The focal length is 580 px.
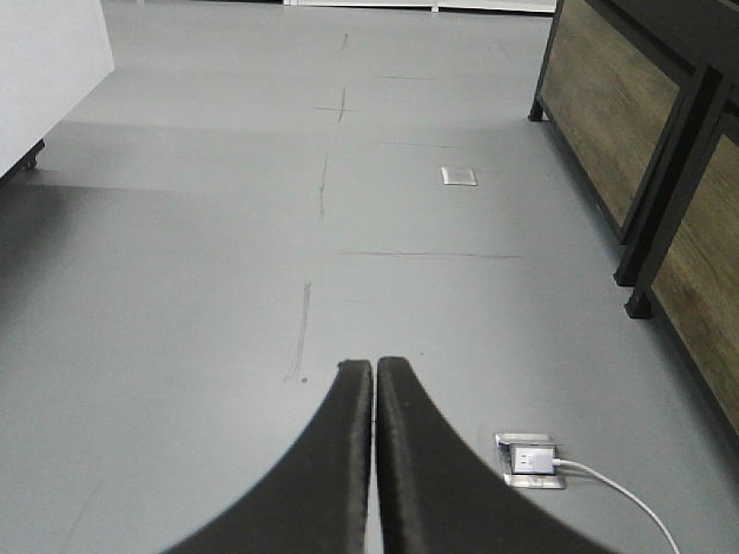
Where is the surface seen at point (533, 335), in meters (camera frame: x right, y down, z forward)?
(0.406, 0.145, 1.457)

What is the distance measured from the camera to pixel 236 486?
1113mm

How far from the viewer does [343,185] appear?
198.1 cm

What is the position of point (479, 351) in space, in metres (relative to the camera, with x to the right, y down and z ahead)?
(0.263, 0.180, 1.407)

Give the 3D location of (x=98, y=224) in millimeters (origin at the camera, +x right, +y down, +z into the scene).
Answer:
(-803, -156, 1743)

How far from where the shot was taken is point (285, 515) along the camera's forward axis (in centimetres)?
6.7

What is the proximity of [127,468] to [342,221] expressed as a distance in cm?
94.4

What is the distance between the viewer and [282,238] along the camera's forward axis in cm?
172.6

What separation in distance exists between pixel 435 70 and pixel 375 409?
2992 mm

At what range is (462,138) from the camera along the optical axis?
230.0cm

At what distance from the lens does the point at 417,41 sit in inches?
126.81

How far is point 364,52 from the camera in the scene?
3043 millimetres

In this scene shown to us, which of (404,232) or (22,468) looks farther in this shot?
(404,232)

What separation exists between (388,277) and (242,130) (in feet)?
3.392

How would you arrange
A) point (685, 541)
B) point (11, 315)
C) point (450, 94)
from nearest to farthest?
point (685, 541) → point (11, 315) → point (450, 94)

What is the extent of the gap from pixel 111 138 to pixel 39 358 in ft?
3.665

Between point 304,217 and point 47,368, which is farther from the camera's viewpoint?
point 304,217

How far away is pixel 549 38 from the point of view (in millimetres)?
2244

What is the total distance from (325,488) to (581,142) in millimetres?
2027

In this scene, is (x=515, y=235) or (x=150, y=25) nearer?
(x=515, y=235)

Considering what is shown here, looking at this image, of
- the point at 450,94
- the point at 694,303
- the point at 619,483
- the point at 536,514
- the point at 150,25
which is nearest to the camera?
the point at 536,514

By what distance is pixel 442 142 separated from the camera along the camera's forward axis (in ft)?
7.432

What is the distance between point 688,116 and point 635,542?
890 mm
